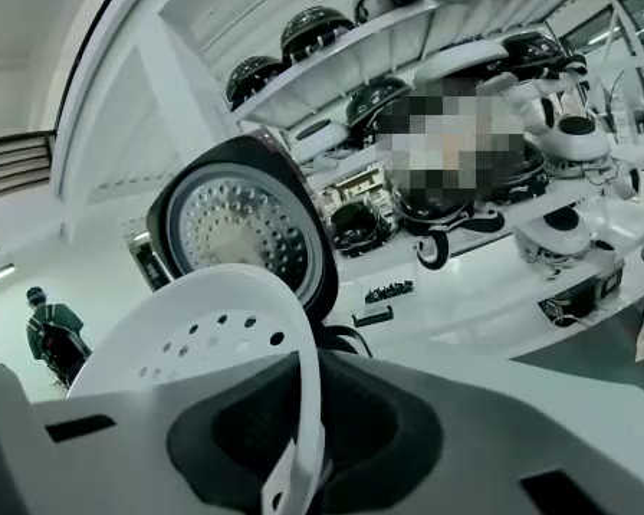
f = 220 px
Q1. What is the depth value of the spot at (x=130, y=251)?
A1. ~332.8 cm

Q2. What is the depth value of the spot at (x=393, y=335)?
A2. ~106.3 cm

Q3. What is the depth value of the spot at (x=447, y=223)?
A3. ~79.8 cm

Q4. What is the depth value of the spot at (x=163, y=156)?
A4. ~243.3 cm

Q5. What is the depth value of the spot at (x=431, y=246)?
A5. ~77.3 cm

Q6. What is the depth value of the spot at (x=314, y=97)?
A6. ~100.3 cm

